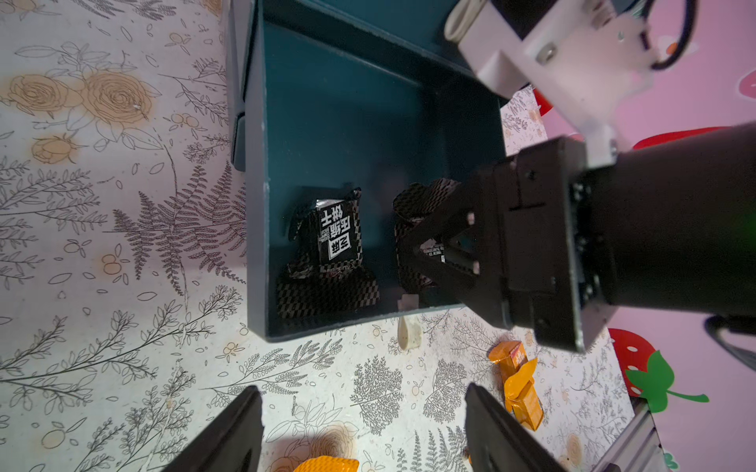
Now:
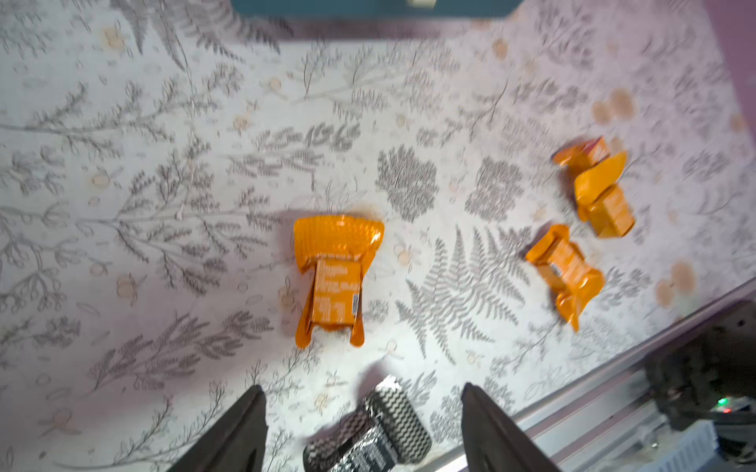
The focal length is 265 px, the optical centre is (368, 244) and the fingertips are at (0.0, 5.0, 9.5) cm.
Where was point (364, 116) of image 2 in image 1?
[347, 330]
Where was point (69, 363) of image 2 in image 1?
out of view
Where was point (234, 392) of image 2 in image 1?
out of view
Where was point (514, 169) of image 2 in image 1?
[461, 368]
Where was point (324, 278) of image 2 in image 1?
out of view
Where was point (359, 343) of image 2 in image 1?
out of view
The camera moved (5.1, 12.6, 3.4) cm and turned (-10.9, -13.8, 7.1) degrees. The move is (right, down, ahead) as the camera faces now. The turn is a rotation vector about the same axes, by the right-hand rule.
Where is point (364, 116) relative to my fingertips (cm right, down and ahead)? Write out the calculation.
In image 1: (347, 330)
Lens distortion: small, but non-square pixels can throw off triangulation
Depth by eye ≈ 22.2 cm
Right of the camera ≈ -0.3 cm
Down from the camera ≈ -10.1 cm
From the fingertips = (right, down, depth) − fingertips = (-0.3, -10.1, 22.2) − (0.0, 5.0, 9.5) = (-0.3, -15.1, 12.7) cm
Would the fingertips close on that exact spot? no
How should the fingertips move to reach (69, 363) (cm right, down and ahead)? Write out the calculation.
In image 1: out of view, so can't triangulate
Depth by eye ≈ 15.7 cm
Right of the camera ≈ -17.8 cm
Down from the camera ≈ 6.6 cm
From the fingertips = (right, down, depth) − fingertips = (-17.8, 6.6, 15.7) − (0.0, 5.0, 9.5) = (-17.8, 1.6, 6.2) cm
Would the fingertips close on that exact spot? no
